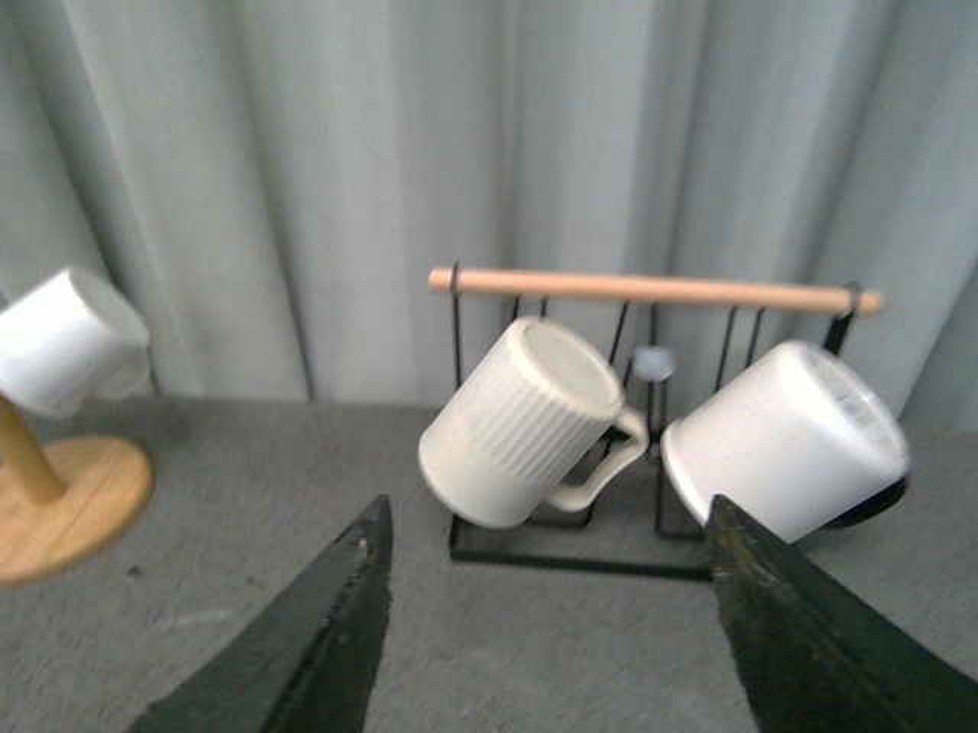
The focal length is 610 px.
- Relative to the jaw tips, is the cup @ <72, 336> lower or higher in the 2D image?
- higher
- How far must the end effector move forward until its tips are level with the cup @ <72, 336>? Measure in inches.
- 9in
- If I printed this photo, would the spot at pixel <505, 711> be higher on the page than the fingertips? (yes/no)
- no
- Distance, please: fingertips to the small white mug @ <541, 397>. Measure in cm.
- 20cm
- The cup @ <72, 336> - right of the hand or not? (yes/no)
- no
